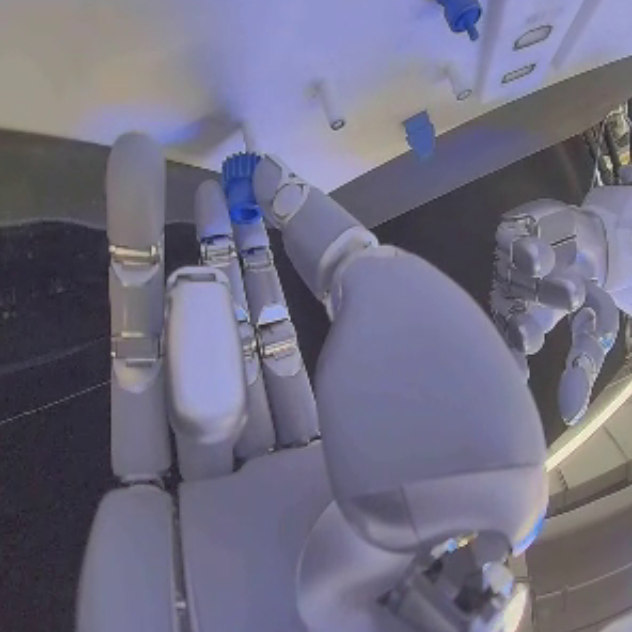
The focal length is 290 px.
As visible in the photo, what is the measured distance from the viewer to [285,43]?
0.086 metres

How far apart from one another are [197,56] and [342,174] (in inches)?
7.22

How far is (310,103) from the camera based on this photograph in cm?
12.9

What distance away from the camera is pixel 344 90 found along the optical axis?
0.127 meters

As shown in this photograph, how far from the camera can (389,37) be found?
9.7 cm

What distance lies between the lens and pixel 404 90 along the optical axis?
5.54 inches

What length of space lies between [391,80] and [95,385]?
2.110 ft

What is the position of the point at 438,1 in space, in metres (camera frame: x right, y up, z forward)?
(0.047, 0.096, 0.077)

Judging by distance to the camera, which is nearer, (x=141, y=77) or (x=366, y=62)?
(x=141, y=77)

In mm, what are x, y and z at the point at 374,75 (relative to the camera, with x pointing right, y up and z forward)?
(29, 96, 121)

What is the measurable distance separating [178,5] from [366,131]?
0.148m

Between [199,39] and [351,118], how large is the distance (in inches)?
4.19

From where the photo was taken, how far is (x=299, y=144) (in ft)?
0.546

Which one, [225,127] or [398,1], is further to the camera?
[225,127]

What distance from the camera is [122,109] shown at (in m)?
0.082

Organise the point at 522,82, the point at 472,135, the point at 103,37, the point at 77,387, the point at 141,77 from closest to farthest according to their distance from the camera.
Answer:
the point at 103,37 → the point at 141,77 → the point at 522,82 → the point at 472,135 → the point at 77,387

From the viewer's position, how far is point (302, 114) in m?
0.135

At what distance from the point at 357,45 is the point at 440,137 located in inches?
6.74

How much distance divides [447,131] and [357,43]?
168 millimetres

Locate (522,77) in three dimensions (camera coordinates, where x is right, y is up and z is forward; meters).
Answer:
(0.140, 0.125, 0.135)

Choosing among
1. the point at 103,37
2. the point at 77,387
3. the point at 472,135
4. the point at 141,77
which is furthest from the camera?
the point at 77,387

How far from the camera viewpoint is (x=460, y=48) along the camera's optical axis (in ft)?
0.364

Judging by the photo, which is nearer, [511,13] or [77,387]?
[511,13]
